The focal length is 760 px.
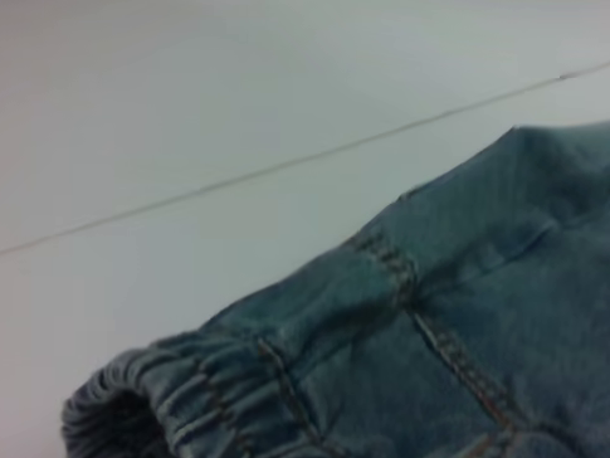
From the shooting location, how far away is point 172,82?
1.890 feet

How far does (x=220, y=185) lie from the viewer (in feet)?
1.409

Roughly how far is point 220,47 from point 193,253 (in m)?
0.321

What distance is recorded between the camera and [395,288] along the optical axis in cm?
30.8

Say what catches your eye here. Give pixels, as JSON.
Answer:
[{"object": "gathered waist", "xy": [215, 422]}]

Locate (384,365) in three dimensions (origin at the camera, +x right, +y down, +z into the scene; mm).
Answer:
(29, 49, 280)

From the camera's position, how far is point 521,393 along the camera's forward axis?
0.888ft

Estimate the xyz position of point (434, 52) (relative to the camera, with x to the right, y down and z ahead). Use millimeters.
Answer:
(101, -139, 609)

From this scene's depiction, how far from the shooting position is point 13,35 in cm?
69.9

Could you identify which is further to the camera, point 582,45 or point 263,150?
point 582,45

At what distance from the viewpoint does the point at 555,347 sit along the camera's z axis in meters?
0.292

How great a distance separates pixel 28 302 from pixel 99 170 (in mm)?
131

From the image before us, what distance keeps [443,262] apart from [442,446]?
9.8 centimetres

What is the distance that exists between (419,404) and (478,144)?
0.773ft

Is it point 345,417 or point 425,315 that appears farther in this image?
point 425,315

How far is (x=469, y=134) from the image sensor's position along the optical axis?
1.561 feet

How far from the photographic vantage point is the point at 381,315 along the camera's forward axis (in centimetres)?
29.8

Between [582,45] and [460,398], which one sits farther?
[582,45]
